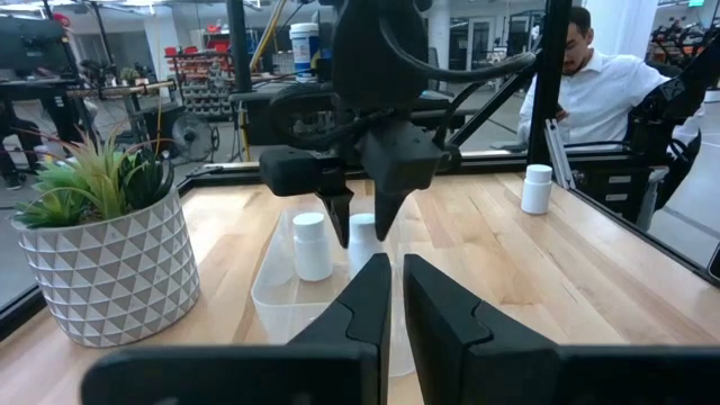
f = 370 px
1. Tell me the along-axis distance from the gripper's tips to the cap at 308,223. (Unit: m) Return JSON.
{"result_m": 0.280}
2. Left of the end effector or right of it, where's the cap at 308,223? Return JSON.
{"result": "left"}
